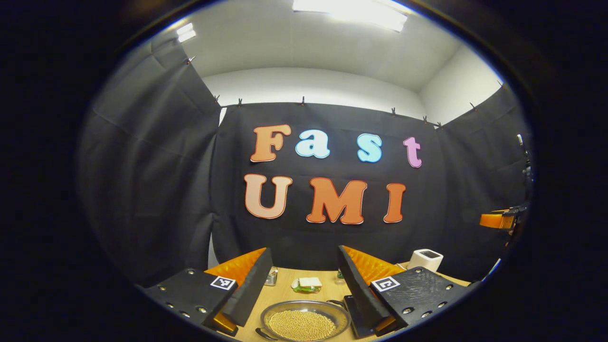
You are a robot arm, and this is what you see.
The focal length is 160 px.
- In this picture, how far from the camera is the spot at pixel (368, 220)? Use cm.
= 86.6
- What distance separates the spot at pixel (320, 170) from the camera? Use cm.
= 92.9
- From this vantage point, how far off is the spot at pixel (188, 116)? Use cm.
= 72.8
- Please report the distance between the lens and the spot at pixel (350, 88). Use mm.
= 1731
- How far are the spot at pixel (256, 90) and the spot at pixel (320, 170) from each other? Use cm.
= 165.9
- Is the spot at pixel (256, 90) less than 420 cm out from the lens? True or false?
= true
